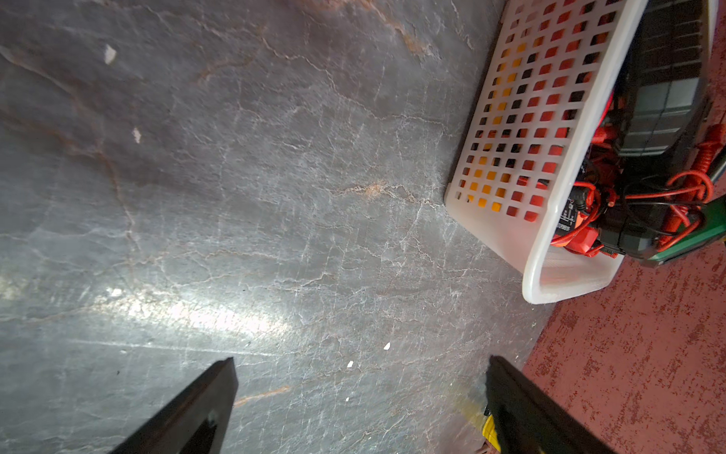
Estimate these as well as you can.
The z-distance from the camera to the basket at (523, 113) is 190 mm.
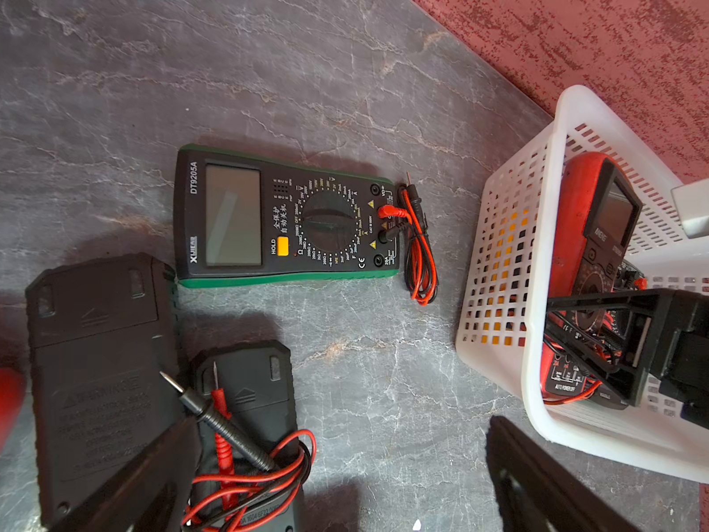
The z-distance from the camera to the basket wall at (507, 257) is 265 mm.
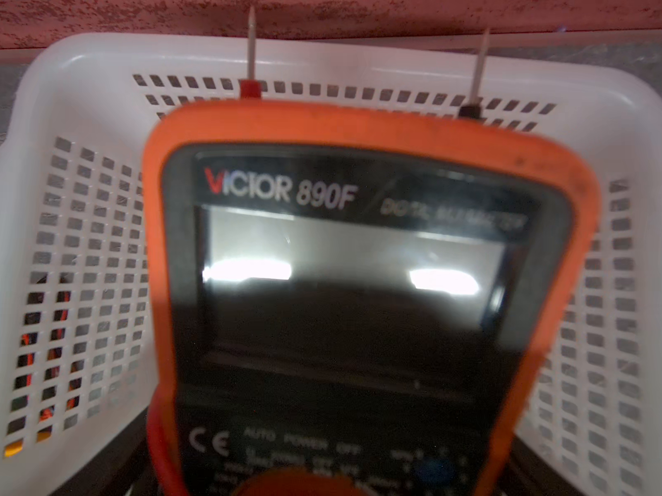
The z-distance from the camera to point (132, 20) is 246 mm.
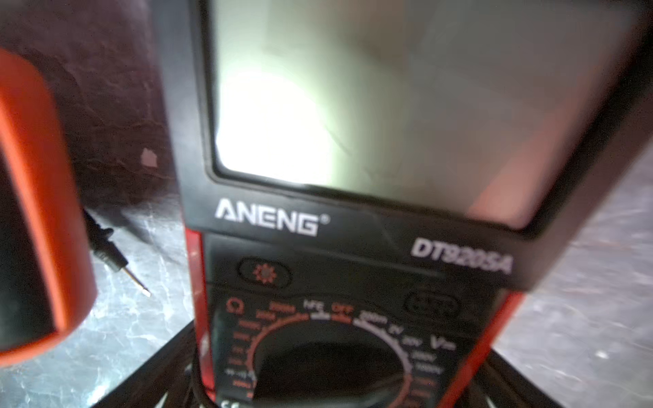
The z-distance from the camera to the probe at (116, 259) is 107 mm.
